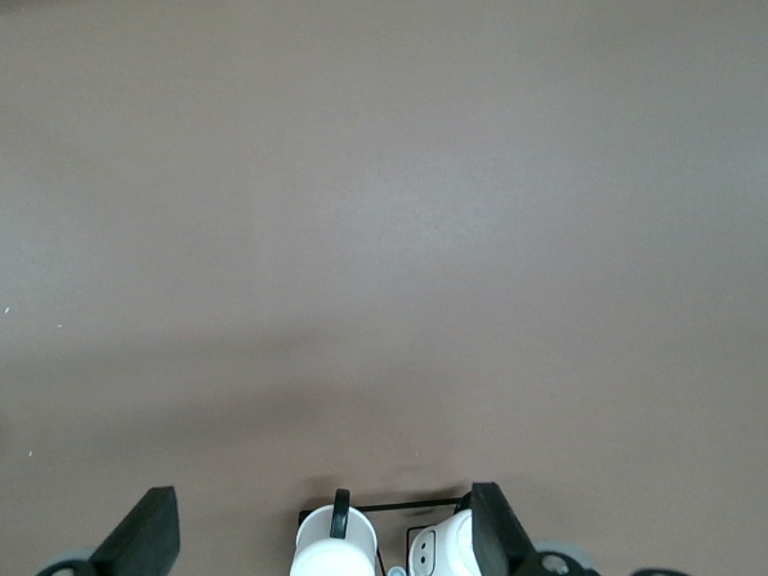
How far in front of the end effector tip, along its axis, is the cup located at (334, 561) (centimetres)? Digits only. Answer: 28.8
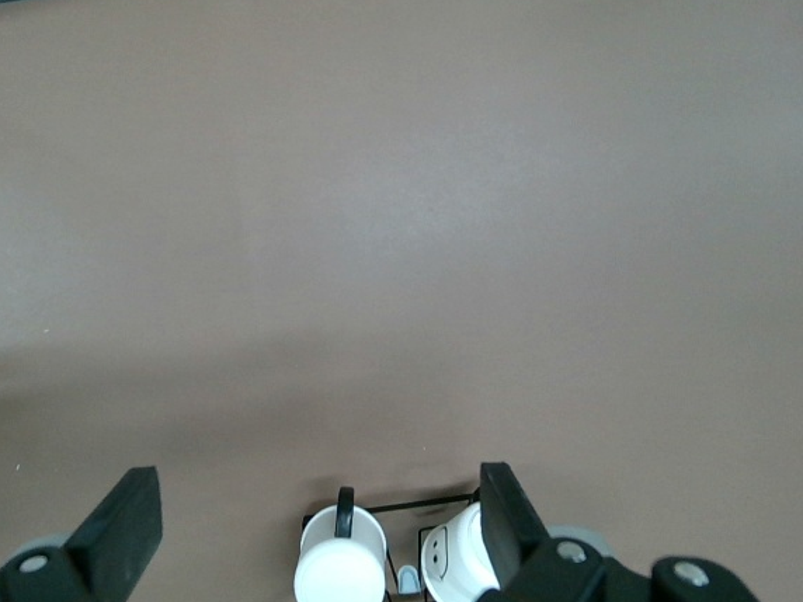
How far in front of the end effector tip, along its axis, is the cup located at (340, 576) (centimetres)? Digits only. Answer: 29.9
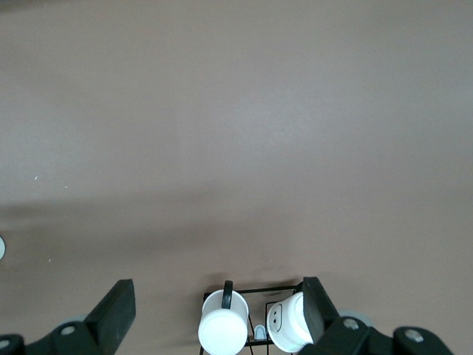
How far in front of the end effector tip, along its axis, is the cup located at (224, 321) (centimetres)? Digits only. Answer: 28.9
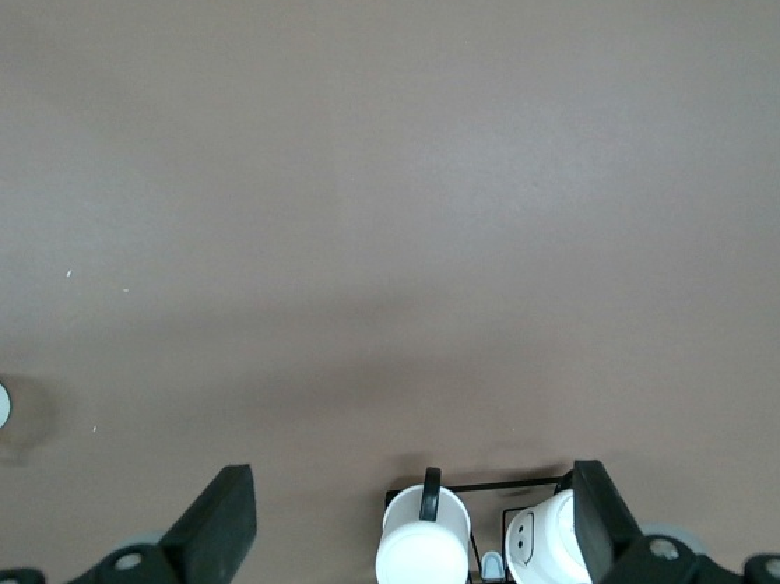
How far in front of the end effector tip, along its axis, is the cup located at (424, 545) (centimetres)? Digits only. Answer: 28.8
